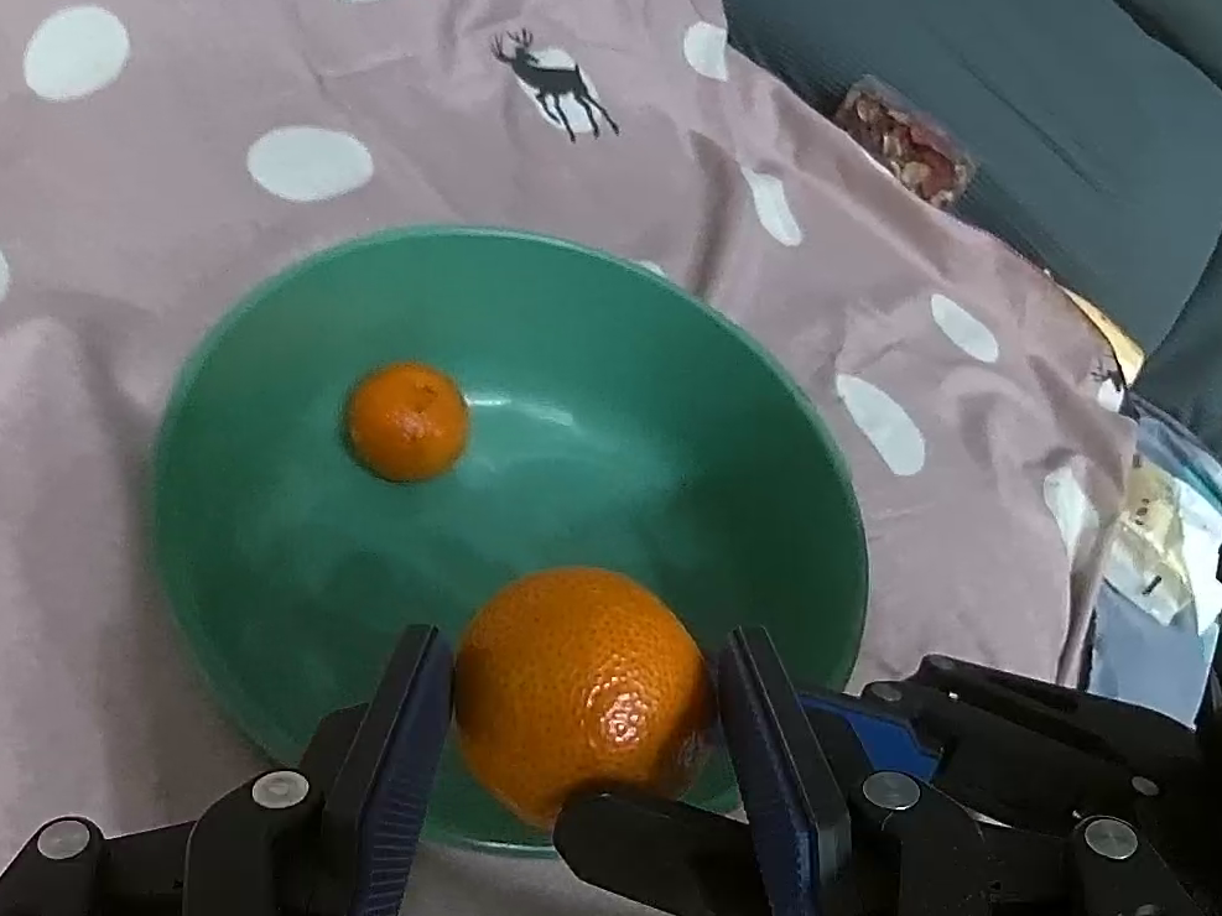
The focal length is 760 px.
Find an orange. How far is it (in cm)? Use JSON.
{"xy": [407, 421], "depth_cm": 25.7}
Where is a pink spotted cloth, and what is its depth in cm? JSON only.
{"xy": [29, 68], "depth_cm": 32.1}
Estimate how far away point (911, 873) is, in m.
0.064
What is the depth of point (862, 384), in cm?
42.4
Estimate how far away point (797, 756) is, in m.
0.084
